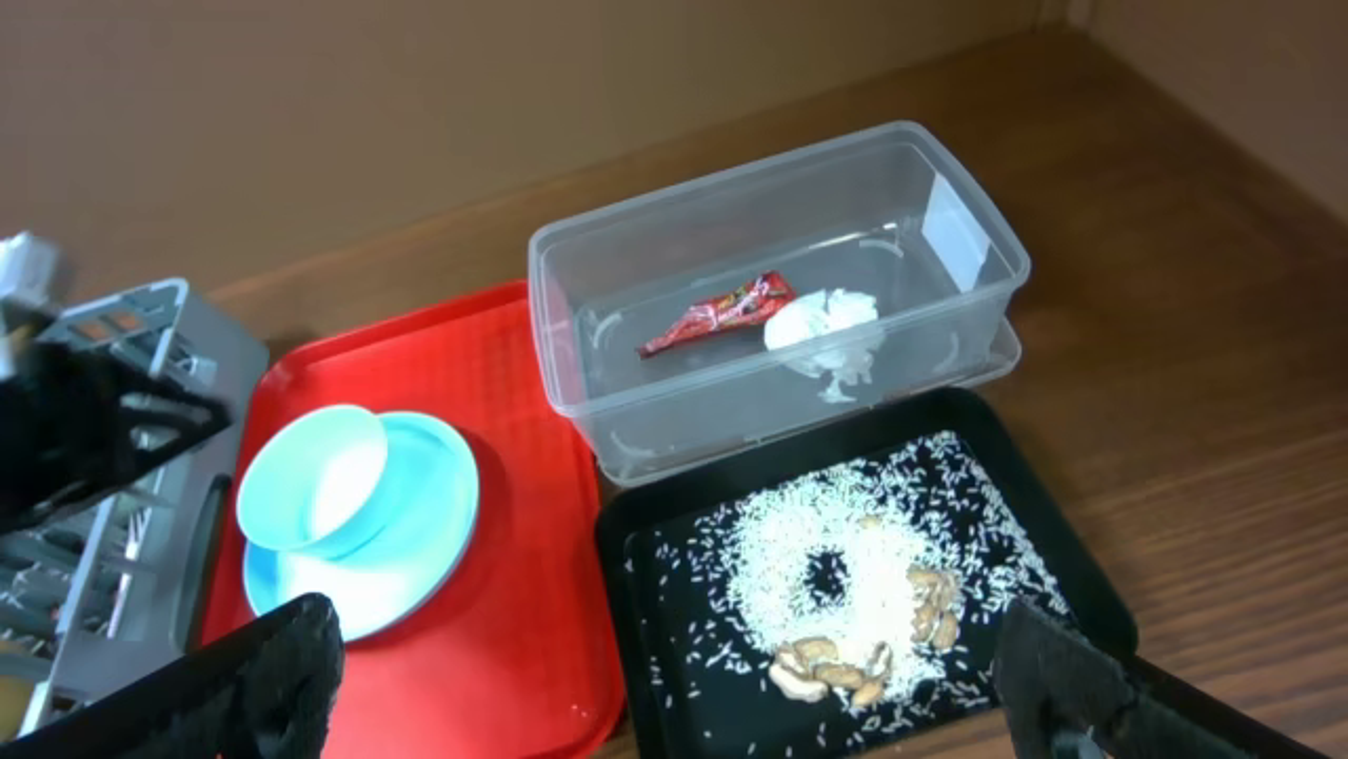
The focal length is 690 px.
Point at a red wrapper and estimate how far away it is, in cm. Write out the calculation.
Pixel: (746, 306)
Edges: (638, 353), (788, 287)
Size in the image = sqrt((788 - 638)^2 + (353 - 287)^2) = 164 px
Real size: about 13.2 cm
Distance = focal length * real size / size in the image = 690 * 13.2 / 164 = 55.5 cm
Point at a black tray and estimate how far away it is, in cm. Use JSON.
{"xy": [738, 709], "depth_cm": 39.7}
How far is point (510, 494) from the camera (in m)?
0.51
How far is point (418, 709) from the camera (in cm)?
43.2
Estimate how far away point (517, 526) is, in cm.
49.5
